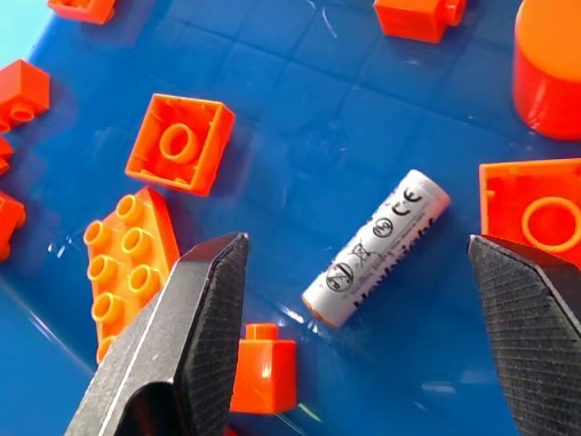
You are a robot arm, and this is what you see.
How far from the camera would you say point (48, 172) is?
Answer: about 205 mm
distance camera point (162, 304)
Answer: about 71 mm
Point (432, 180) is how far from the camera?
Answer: about 135 mm
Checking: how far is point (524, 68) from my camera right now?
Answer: about 103 mm
